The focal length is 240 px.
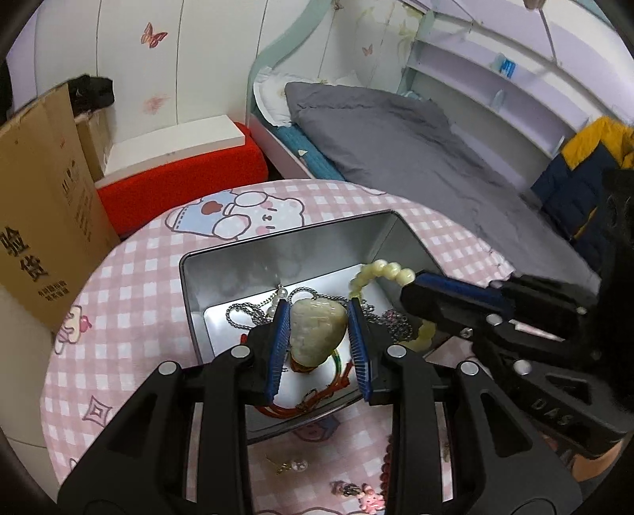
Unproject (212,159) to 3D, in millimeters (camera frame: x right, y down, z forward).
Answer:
(-428, -342, 884)

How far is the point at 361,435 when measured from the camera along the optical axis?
0.401 ft

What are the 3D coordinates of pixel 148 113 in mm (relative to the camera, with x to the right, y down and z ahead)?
(-802, -614, 821)

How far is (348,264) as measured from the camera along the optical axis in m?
0.199

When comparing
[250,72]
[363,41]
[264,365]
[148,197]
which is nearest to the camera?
[264,365]

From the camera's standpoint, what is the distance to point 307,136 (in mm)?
912

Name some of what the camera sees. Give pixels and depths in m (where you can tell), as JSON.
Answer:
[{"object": "pale jade pendant", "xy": [317, 333], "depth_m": 0.118}, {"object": "bed", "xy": [396, 135], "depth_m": 0.950}, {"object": "bracelet", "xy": [380, 269]}, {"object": "silver metal tin", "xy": [190, 285]}, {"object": "pink checked cloth", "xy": [131, 277], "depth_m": 0.156}]

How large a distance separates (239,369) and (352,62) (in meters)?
1.620

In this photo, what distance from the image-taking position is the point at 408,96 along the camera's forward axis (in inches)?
58.48

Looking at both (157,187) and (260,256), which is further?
(157,187)

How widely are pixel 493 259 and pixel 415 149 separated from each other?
781 mm

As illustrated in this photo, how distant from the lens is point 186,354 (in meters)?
0.135

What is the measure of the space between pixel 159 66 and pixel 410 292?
4.069 ft

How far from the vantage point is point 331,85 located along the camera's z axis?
1011 millimetres

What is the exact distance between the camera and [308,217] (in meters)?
0.235

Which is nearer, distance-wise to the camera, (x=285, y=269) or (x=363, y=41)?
(x=285, y=269)

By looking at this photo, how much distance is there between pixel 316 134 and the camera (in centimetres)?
87.0

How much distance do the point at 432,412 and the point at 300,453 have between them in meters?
0.112
